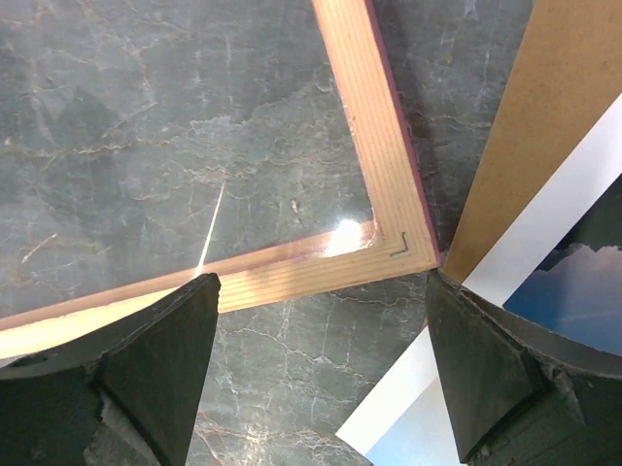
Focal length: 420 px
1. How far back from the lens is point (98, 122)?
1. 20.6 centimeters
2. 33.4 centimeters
1.
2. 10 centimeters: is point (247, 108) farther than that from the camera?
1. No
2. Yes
2.
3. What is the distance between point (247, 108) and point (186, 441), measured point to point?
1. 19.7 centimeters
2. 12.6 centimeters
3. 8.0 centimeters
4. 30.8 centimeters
2.
